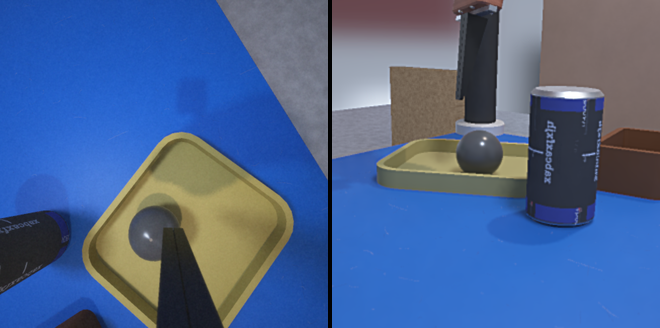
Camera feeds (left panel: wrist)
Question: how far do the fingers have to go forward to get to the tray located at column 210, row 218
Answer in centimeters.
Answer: about 8.3 centimeters

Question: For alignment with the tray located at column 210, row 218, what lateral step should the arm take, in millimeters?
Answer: 52 millimeters right

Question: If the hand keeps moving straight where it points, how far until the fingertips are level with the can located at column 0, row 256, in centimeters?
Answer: about 0.7 centimeters

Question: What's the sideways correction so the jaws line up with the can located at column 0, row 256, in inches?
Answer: 5.3 inches left

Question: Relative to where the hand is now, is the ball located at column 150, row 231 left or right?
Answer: left

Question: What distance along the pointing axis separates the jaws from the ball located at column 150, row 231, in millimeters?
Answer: about 34 millimeters

